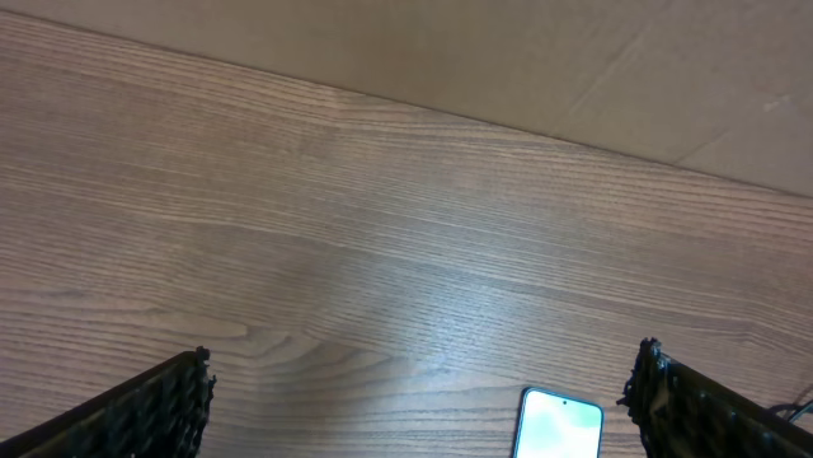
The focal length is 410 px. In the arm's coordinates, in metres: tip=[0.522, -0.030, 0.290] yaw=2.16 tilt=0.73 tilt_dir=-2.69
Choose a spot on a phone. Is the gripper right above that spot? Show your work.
Phone: pixel (560, 420)
Going straight down, the gripper lands at: (365, 349)
Offset right in the picture ~ 0.178 m
Offset up in the picture ~ -0.061 m
Picture right, in the arm's axes = (cos(yaw), sin(yaw)) = (cos(2.16), sin(2.16)) = (-0.556, 0.831)
Picture up, in the arm's axes = (-sin(yaw), cos(yaw)) = (-0.831, -0.556)
Move = offset right * picture right + offset up * picture up = 0.178 * (-0.556, 0.831) + (-0.061) * (-0.831, -0.556) = (-0.048, 0.182) m
Goal = tip + move = (0.522, -0.030) + (-0.048, 0.182) = (0.474, 0.152) m
Distance to move = sqrt((-0.048)**2 + 0.182**2) = 0.188 m
Lined up (within 0.02 m)? 0.188 >= 0.02, so no
